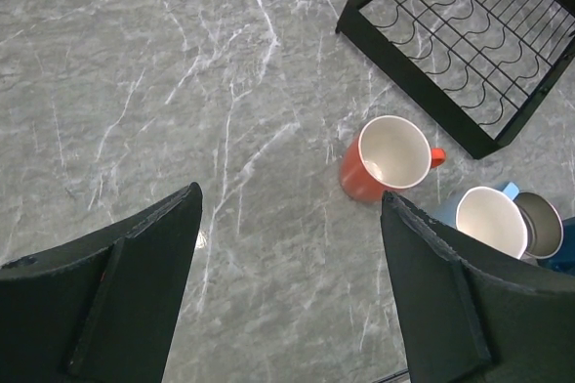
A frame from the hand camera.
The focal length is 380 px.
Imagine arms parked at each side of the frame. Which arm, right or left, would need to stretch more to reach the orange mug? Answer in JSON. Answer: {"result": "left"}
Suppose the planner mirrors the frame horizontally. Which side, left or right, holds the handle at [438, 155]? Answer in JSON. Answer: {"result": "left"}
